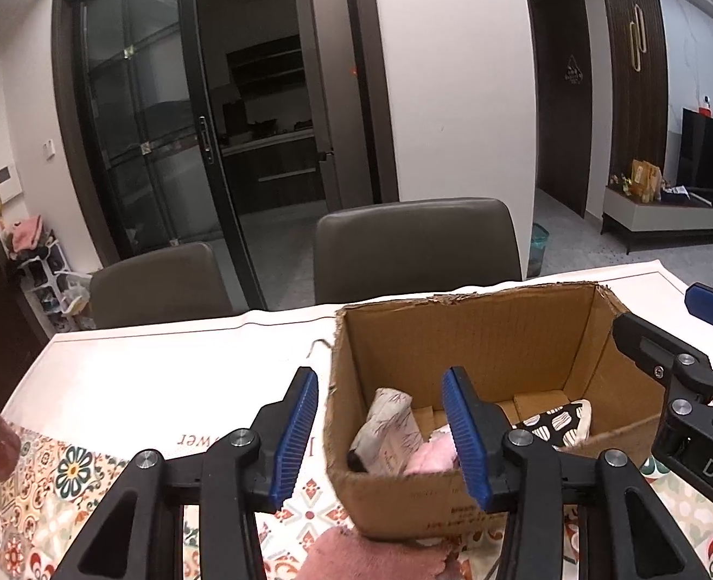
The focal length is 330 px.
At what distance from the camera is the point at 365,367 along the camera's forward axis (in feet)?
0.97

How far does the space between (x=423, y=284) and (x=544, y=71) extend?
3307 millimetres

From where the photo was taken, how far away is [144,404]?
15.76 inches

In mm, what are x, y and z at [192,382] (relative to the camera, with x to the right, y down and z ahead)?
(-240, 133, 431)

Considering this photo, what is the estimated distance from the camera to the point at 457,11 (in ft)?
2.82

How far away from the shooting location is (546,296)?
0.25 metres

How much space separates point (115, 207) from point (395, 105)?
1451 mm

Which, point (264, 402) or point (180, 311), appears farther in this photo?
point (180, 311)

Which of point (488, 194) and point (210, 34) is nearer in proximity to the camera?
point (488, 194)

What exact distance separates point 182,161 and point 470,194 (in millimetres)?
1272

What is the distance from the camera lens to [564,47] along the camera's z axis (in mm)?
1923

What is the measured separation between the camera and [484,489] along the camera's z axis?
0.210 ft

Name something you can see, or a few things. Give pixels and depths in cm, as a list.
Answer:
- pink cloth (368, 575): 17.9 cm

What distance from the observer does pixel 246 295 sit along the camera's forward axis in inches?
65.34

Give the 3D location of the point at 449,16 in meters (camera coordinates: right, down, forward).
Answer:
(0.313, -0.997, 0.874)

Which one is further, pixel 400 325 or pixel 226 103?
pixel 226 103

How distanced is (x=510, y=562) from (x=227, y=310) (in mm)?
612

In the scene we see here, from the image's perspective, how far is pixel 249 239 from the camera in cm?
280.4
